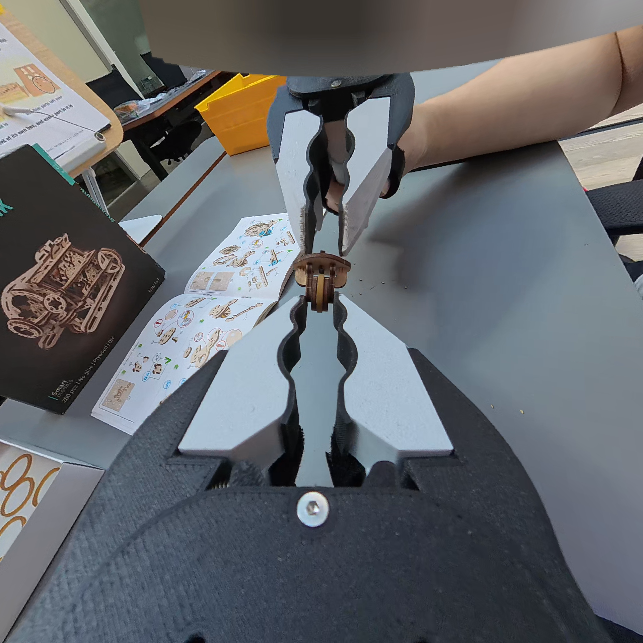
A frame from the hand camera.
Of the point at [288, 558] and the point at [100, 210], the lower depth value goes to the point at [288, 558].
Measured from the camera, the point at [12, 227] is 9 inches away.
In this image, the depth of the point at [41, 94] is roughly 15 inches.
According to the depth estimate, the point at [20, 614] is 7 inches from the camera.
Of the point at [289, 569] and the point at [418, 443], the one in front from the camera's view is the point at [289, 569].
